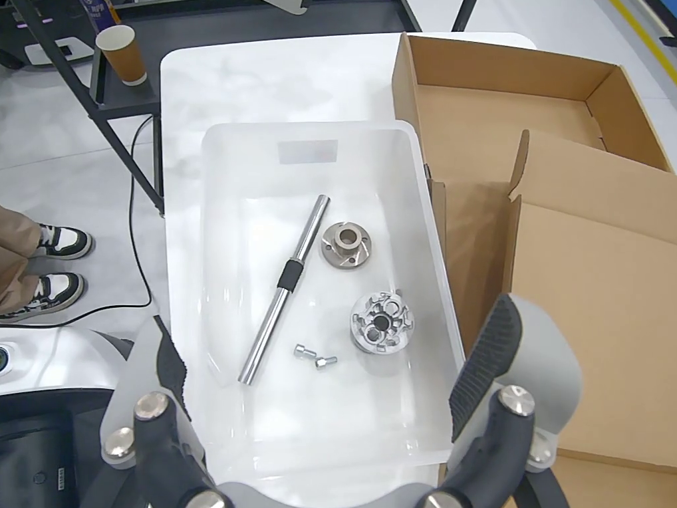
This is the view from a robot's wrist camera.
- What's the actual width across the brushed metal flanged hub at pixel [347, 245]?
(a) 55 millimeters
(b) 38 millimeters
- (a) 55 millimeters
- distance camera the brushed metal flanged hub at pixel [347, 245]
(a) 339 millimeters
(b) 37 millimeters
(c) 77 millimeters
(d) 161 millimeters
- (a) 339 millimeters
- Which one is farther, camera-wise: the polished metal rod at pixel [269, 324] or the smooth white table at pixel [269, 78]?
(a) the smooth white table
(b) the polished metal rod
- (a) the smooth white table
